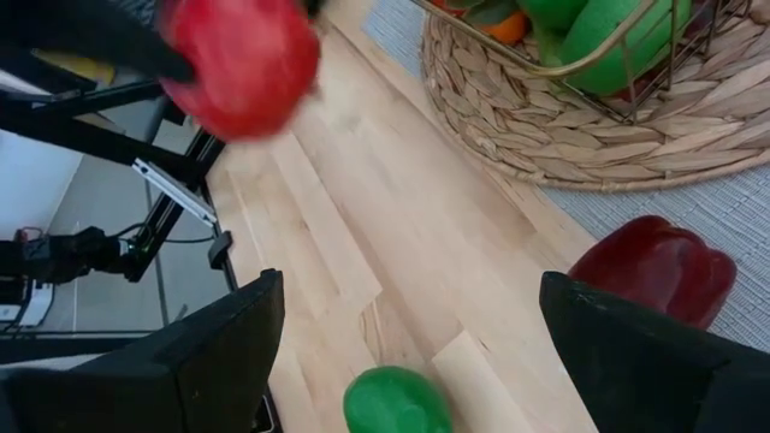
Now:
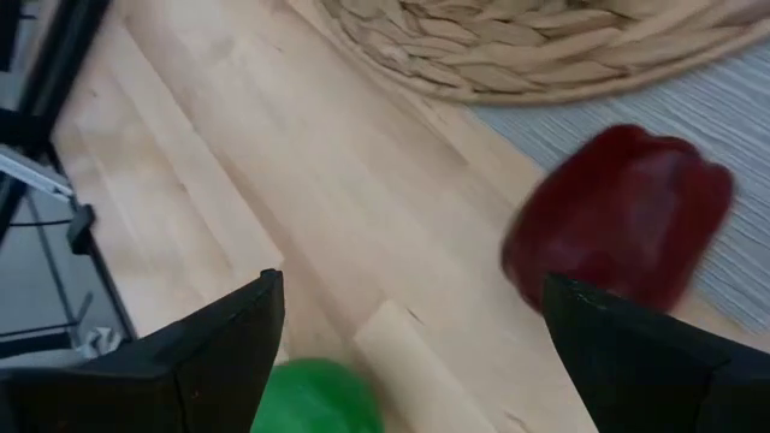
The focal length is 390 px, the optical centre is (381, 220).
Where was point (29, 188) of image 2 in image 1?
[185, 212]
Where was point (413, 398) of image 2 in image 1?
[478, 413]
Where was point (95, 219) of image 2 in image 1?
[232, 242]
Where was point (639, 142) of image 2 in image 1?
[659, 230]
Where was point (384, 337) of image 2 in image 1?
[458, 361]
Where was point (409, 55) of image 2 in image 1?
[496, 146]
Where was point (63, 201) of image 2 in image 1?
[208, 226]
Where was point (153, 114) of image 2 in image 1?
[289, 168]
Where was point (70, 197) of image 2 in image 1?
[214, 224]
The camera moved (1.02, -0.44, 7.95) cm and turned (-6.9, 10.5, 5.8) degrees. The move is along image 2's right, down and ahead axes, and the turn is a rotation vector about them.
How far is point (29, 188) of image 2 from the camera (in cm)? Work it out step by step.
Same point in image 1: (185, 212)
Lens distortion: small
With the camera's turn undone = (185, 212) rotated by (6.9, -10.5, -5.8) degrees = (81, 187)
Disparity in x = 81 - 29 = 52 px
Pixels from centre = 81 - 381 = -300 px
Depth = (focal length * move right - pixels from centre * move ahead) / disparity = (390 * 1.02 - (-300) * 7.95) / 52 = (397.8 - (-2385)) / 52 = 2782.8 / 52 = 53.5 cm
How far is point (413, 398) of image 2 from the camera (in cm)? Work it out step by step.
Same point in image 1: (478, 413)
Lens distortion: small
With the camera's turn undone = (478, 413) rotated by (6.9, -10.5, -5.8) degrees = (417, 346)
Disparity in y = 346 - 398 = -52 px
Pixels from centre = 346 - 220 = 126 px
Depth = (focal length * move down - pixels from centre * move ahead) / disparity = (390 * (-0.44) - 126 * 7.95) / (-52) = (-171.6 - 1001.7) / (-52) = -1173.3 / (-52) = 22.6 cm
